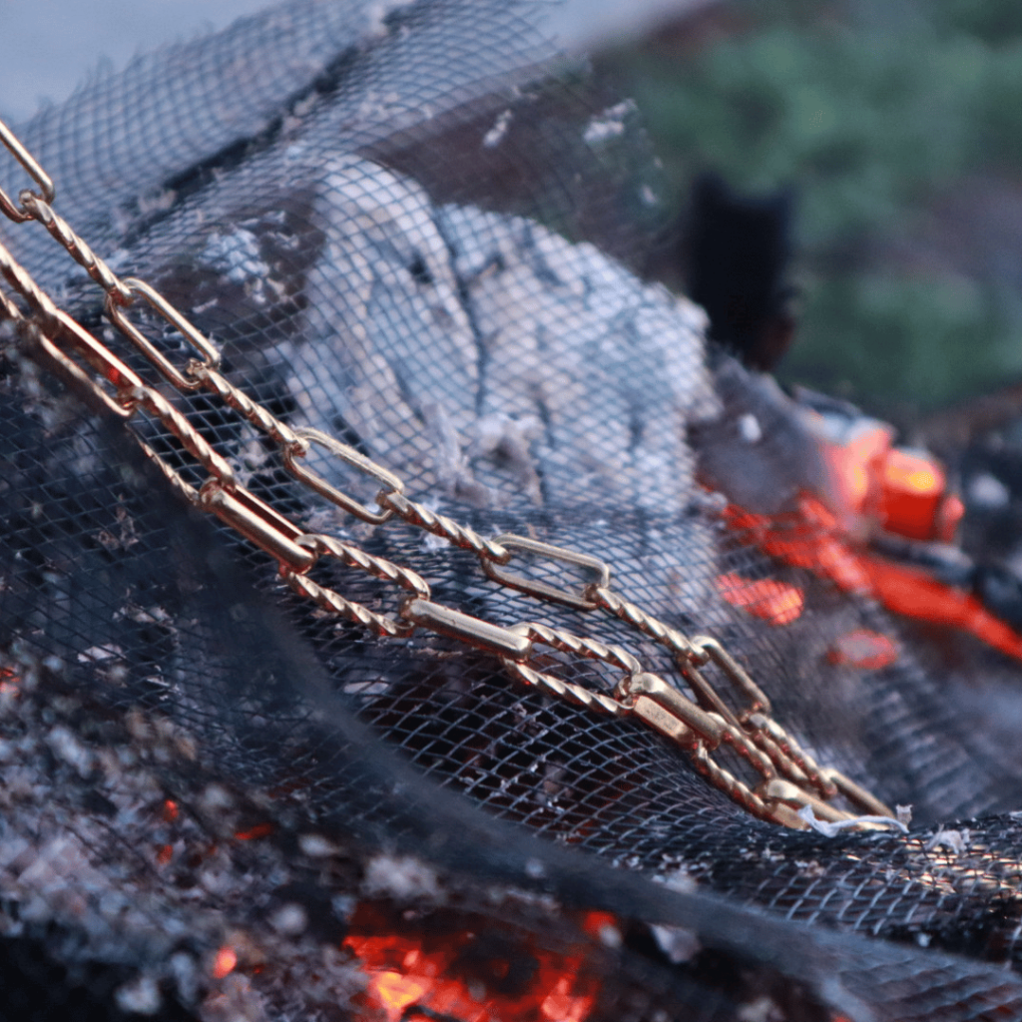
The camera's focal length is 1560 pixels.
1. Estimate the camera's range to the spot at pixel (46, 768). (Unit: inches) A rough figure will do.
6
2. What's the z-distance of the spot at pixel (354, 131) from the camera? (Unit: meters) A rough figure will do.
0.21
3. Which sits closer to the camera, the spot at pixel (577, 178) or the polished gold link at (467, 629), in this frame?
polished gold link at (467, 629)
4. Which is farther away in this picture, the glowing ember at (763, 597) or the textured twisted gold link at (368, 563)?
glowing ember
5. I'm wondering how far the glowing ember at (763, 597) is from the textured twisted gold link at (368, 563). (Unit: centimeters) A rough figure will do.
7
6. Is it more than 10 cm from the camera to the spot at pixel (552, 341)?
yes
